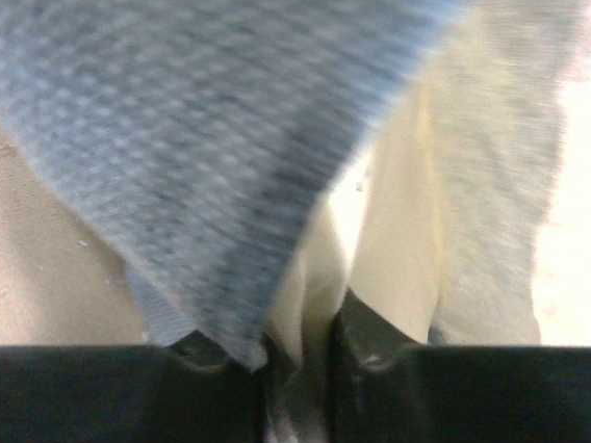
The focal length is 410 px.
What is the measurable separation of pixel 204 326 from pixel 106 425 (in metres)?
0.05

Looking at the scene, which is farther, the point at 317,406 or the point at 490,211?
the point at 490,211

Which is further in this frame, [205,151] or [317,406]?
[317,406]

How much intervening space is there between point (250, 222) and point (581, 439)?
0.187ft

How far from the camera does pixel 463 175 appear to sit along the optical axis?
17.9 centimetres

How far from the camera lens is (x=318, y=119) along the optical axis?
0.236 ft

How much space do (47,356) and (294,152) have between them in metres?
0.05

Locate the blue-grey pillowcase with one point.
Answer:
[200, 110]

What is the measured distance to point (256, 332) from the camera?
8.1 centimetres

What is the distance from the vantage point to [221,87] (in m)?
0.07

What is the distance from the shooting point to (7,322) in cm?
14.4

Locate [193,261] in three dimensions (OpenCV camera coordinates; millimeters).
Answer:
(-20, 8, 80)

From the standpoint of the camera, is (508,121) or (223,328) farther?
(508,121)

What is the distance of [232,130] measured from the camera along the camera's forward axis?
2.86 inches

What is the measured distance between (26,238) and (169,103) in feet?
0.36

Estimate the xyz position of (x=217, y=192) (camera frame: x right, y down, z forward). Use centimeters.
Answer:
(-1.4, -0.5, 7.6)

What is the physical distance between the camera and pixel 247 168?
0.07 metres

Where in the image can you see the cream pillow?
(396, 244)

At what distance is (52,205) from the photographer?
152 mm
